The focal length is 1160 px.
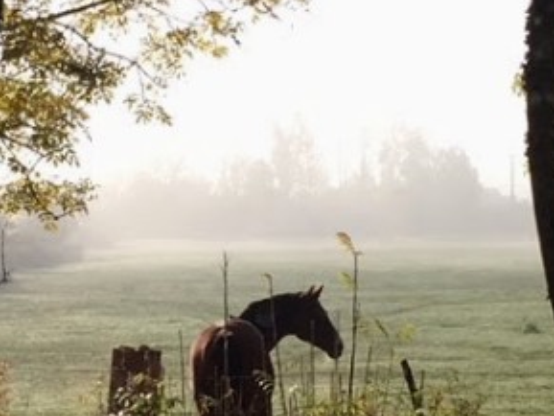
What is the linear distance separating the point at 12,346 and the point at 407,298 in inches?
1352

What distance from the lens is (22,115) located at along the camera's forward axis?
1569cm

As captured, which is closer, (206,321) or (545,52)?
(545,52)

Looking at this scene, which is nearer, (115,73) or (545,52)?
(545,52)

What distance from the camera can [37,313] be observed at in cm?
6169

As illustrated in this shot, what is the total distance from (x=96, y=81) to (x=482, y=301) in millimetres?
53895

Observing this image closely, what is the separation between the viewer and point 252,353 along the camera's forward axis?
49.8 ft

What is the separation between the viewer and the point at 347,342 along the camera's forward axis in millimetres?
46671

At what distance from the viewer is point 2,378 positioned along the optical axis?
14.2 m

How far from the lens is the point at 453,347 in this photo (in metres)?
43.3

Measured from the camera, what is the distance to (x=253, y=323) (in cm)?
1695

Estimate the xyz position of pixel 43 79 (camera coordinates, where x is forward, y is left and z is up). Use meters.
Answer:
(15.77, 3.19, 1.75)

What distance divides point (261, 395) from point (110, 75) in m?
5.05

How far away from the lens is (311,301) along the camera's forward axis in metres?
17.5

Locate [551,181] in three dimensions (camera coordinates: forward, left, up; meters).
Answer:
(5.53, -1.29, 0.13)

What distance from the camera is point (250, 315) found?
17.0 meters

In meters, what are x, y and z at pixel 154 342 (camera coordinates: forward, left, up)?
(45.18, 4.79, -5.24)

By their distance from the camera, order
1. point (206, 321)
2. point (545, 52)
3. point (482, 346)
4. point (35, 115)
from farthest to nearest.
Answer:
point (206, 321)
point (482, 346)
point (35, 115)
point (545, 52)

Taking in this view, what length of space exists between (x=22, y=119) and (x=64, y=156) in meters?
0.85

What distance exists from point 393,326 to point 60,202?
38.0 m

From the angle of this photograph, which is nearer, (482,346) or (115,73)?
(115,73)

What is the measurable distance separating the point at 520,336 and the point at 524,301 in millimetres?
20903

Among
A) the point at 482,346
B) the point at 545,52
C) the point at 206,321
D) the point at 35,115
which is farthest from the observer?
the point at 206,321
